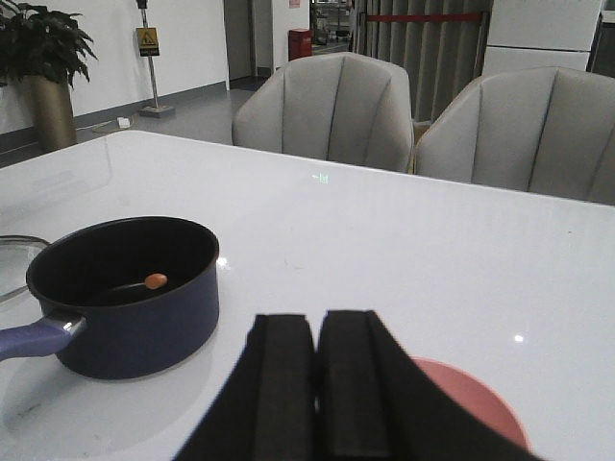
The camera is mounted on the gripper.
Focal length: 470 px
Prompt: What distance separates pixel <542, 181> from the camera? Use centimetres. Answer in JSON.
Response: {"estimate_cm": 106.3}

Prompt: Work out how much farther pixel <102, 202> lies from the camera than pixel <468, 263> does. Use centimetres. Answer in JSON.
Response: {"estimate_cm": 17.1}

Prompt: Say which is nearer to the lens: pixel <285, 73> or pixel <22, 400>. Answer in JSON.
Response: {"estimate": "pixel <22, 400>"}

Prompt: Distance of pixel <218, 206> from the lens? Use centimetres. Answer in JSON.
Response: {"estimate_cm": 76.7}

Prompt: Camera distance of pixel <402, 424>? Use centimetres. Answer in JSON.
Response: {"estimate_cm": 7.2}

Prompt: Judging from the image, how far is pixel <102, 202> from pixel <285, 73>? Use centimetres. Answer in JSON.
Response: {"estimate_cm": 67.3}

